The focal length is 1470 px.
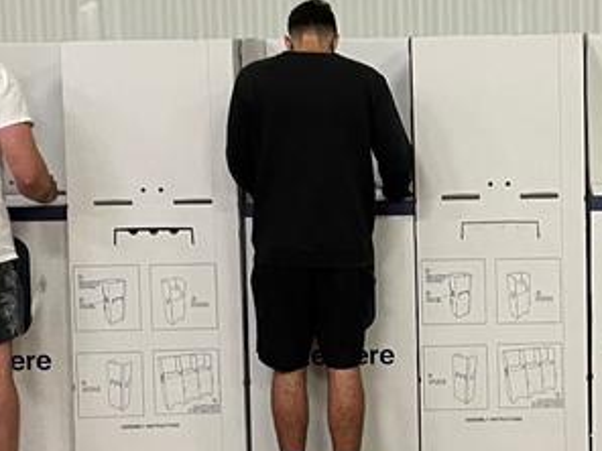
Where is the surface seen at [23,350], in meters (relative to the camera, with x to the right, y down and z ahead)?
(-0.83, 0.38, 4.36)

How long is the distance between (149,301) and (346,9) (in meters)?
1.83

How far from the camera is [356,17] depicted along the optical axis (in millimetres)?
5682

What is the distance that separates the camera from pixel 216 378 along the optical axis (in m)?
4.36

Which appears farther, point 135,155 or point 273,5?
point 273,5

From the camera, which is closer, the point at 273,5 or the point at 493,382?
the point at 493,382

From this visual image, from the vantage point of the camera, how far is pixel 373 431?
4396 mm

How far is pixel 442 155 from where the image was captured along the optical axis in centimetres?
430

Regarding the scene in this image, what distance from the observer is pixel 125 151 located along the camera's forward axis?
4.27m

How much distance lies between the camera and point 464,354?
436 cm

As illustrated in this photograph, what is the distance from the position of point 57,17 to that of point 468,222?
2151 mm

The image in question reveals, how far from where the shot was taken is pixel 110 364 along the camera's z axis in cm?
434

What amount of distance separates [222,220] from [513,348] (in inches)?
36.8

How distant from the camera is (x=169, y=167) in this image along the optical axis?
4281 mm

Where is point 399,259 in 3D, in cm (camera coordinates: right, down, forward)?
(29, 10, 433)

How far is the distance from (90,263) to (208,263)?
1.14 feet

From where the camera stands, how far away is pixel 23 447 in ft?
14.4

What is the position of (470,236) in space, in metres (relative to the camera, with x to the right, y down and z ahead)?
(0.49, 0.03, 4.32)

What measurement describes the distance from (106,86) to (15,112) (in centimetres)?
36

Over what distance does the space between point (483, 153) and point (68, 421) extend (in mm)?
1466
